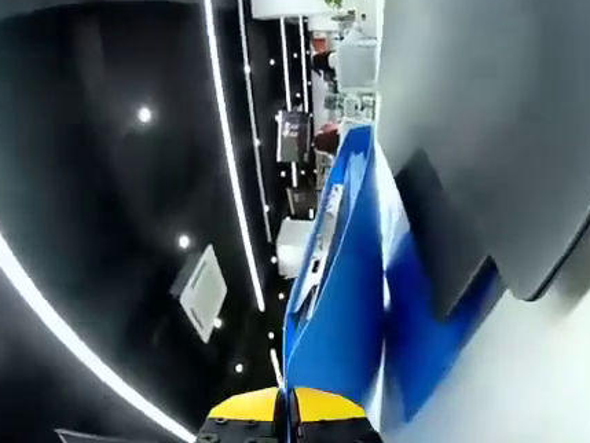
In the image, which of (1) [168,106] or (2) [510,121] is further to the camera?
(1) [168,106]

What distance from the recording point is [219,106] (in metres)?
3.879

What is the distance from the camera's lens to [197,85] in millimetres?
3423

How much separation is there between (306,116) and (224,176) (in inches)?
65.84

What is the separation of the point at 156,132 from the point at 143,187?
24.88 inches

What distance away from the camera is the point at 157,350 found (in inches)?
109.92

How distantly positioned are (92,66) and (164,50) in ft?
3.579

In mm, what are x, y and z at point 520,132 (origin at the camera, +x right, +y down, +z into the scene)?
(87, -38, 85)

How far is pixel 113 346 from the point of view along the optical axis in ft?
7.130

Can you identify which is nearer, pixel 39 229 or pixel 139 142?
pixel 39 229

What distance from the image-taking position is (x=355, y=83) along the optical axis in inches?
87.27

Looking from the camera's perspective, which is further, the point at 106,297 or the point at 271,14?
the point at 271,14

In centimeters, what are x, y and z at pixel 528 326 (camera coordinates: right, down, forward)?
(10.2, 4.1, 8.9)

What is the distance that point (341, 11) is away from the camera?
2.507m

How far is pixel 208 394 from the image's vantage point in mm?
3698

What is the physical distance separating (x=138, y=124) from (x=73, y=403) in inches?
104.93

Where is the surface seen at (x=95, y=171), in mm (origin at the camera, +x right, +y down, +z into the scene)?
(-1702, -493, 2064)

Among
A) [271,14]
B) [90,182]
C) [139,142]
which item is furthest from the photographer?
[271,14]

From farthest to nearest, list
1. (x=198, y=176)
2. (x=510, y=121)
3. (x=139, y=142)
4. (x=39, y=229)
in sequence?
(x=198, y=176) → (x=139, y=142) → (x=39, y=229) → (x=510, y=121)

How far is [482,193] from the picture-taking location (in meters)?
0.120

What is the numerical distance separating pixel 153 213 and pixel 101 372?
171.0cm

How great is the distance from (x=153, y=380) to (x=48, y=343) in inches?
60.61

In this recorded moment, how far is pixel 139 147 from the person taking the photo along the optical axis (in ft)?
8.453
